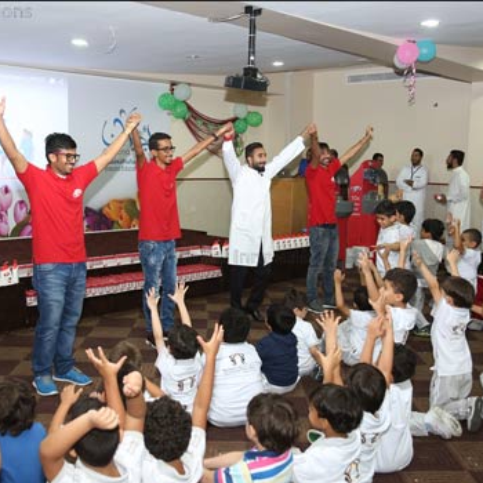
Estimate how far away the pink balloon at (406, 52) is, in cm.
465.6
